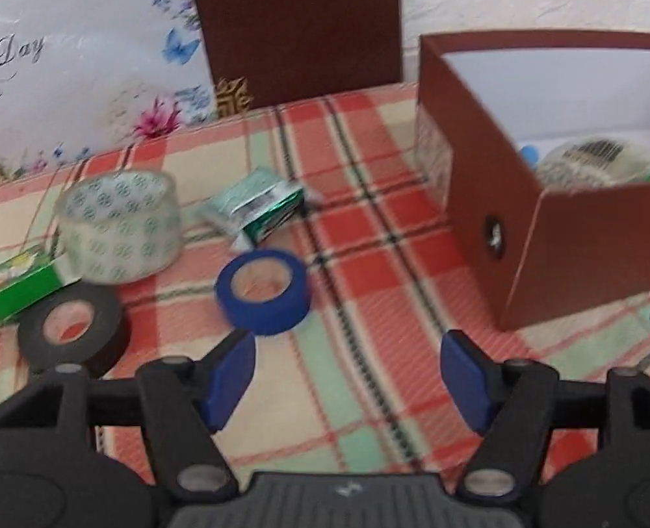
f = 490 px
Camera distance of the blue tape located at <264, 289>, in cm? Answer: Approximately 28 cm
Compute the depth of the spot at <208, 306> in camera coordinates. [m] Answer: Approximately 0.29 m
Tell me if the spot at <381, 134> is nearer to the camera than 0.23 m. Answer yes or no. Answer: No
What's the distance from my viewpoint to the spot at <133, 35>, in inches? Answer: Approximately 15 in
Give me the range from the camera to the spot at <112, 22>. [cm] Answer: Approximately 37 cm
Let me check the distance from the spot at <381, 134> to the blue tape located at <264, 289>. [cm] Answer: Approximately 19 cm
